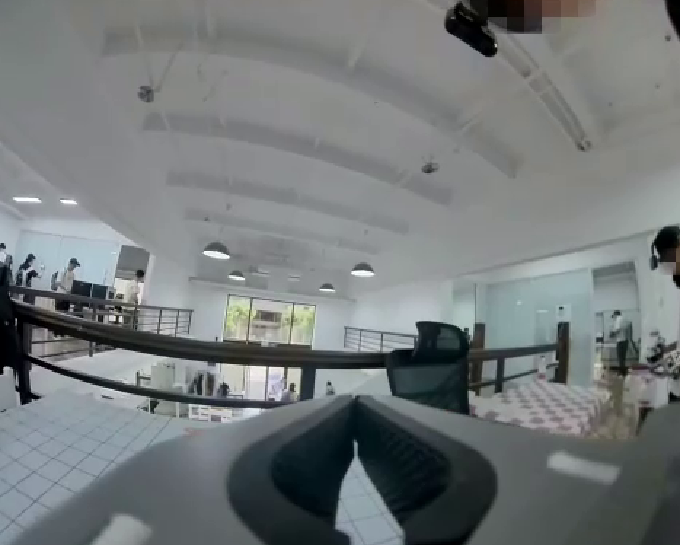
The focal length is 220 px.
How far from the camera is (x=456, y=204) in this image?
3876 mm

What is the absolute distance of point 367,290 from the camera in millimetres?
6271

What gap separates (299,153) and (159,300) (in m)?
4.54

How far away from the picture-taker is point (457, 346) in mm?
932

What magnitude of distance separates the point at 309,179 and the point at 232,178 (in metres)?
1.46

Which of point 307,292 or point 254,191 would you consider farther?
point 307,292

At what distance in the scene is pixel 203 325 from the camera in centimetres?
567.0

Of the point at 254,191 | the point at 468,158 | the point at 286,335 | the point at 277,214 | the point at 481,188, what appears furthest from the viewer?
the point at 286,335

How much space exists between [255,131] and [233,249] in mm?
3595

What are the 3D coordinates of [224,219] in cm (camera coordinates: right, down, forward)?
(-261.1, -123.1, 466.5)

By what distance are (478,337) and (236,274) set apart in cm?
591.4

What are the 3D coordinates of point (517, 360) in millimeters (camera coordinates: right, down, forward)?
(3461, 1678, 3352)

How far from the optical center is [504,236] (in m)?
2.92

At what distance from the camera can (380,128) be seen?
264.8cm

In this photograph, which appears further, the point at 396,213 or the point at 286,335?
the point at 286,335

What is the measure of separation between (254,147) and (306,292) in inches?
168.37

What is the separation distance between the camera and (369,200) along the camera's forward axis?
4180 mm

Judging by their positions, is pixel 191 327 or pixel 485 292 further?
pixel 191 327

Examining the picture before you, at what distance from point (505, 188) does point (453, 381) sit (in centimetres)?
359.2

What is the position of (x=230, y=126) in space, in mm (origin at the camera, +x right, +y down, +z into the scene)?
(-1570, -2123, 2703)

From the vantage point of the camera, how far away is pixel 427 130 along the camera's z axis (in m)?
2.51

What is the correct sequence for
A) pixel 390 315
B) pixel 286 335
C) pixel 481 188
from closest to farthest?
pixel 481 188 → pixel 390 315 → pixel 286 335

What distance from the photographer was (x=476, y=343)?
3.04m
